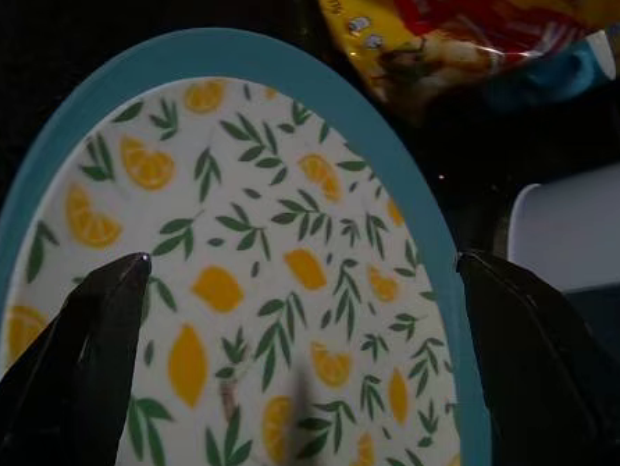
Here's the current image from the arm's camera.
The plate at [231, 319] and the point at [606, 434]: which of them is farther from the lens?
It would be the plate at [231, 319].
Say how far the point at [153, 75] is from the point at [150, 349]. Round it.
Roughly 0.08 m.
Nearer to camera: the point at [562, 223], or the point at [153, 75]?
The point at [153, 75], by the look of it.
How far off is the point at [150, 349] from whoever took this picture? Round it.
Around 0.14 m.
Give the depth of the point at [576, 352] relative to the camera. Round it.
It's roughly 0.08 m from the lens.
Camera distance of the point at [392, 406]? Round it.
Estimated at 0.22 m.
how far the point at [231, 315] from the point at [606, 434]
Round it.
It's about 0.12 m.
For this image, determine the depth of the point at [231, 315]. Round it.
Somewhere near 0.17 m.
